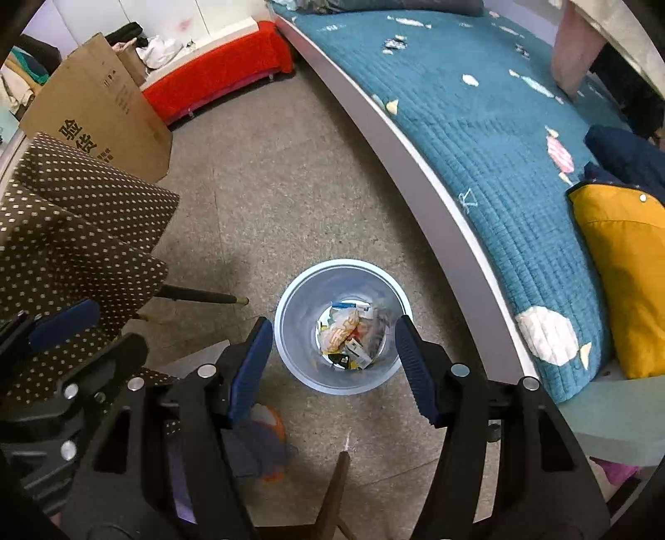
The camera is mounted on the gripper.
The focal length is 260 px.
<question>Looking at this photo, would you say the point at (508, 381) is nearer to the camera than the point at (338, 340)? Reply YES or NO.</question>
<answer>YES</answer>
<question>Can you tell if the bed seen at (478, 125) is more than 20 centimetres away from the camera? Reply YES or NO.</question>
<answer>YES</answer>
<question>What is the depth value of the bin seen at (291, 332)? Spell it out.</question>
<answer>fifty centimetres</answer>
